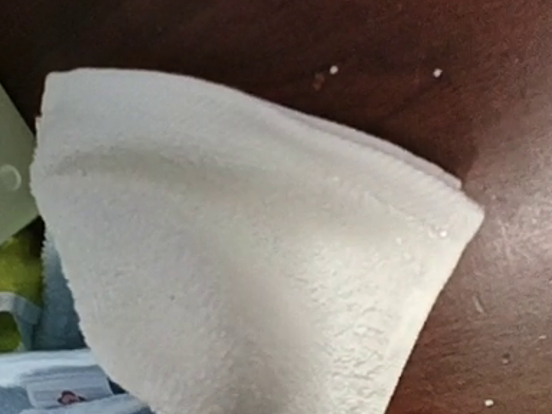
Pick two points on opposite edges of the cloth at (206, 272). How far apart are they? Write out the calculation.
Real size ≈ 7.3 cm
Endpoints: (145, 401), (284, 108)
Size in pixels = √((284 - 145)² + (401 - 108)²) = 324 px
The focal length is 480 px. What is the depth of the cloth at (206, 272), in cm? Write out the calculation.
Distance from the camera = focal length × real size / size in pixels = 480 × 7.3 / 324 = 10.8 cm
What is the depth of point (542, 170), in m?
0.093
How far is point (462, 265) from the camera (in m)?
0.114
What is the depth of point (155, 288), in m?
0.106
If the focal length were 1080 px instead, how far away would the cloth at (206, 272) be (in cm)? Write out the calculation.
Distance from the camera = focal length × real size / size in pixels = 1080 × 7.3 / 324 = 24.3 cm
